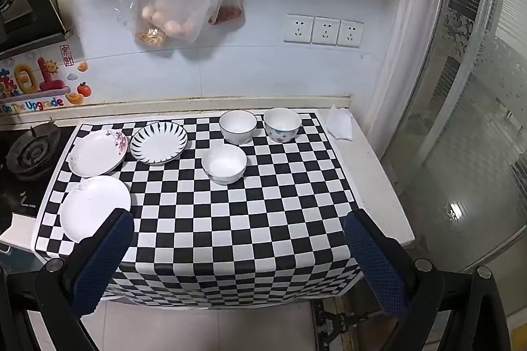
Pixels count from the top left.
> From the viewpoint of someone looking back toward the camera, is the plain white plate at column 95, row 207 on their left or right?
Right.
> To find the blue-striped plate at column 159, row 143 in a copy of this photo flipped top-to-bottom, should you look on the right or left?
Left.
